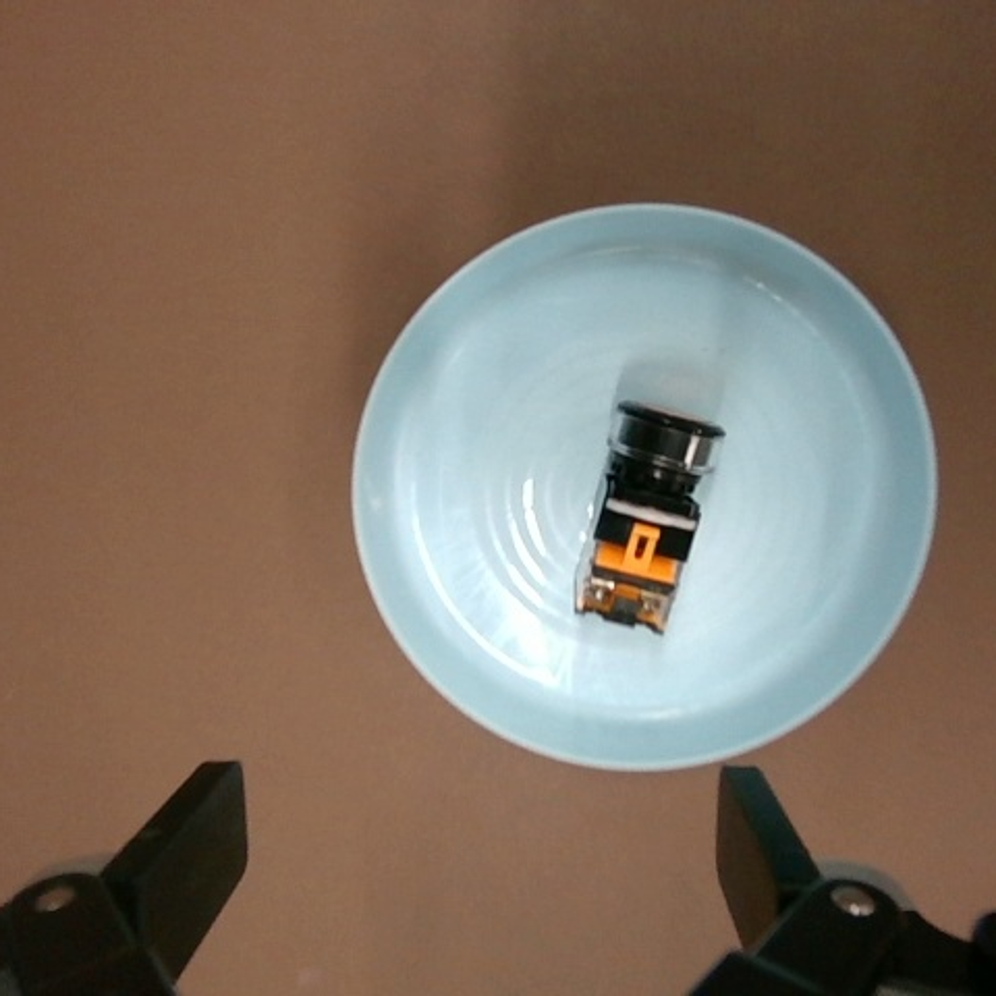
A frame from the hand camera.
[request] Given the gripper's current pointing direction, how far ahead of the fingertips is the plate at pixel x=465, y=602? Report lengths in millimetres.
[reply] 120 millimetres
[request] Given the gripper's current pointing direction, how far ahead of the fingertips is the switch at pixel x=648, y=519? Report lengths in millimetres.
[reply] 80 millimetres
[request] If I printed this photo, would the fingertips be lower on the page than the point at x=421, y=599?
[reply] yes
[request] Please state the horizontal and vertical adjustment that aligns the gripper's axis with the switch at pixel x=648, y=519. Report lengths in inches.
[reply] right by 2 inches, then up by 2 inches
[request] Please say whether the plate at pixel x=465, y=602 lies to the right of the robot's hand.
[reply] no
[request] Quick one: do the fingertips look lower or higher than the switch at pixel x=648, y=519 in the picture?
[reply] lower
